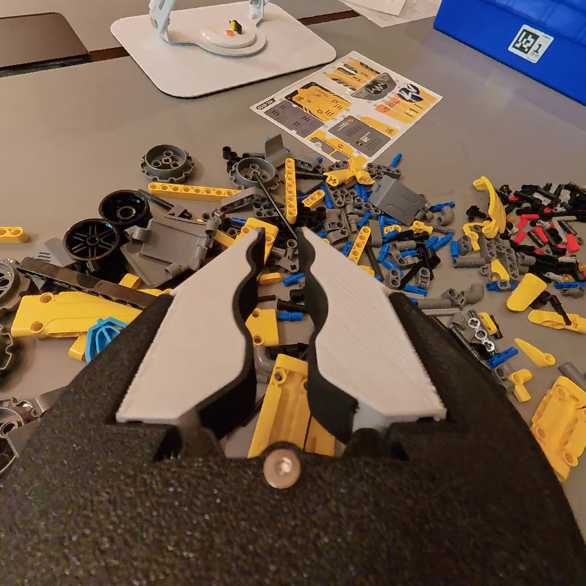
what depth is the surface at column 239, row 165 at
24.3 cm

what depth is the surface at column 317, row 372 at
7.5 cm

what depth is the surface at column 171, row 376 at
7.2 cm

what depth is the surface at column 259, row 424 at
16.7 cm

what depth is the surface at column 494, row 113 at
36.0 cm

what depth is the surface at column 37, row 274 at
16.9 cm

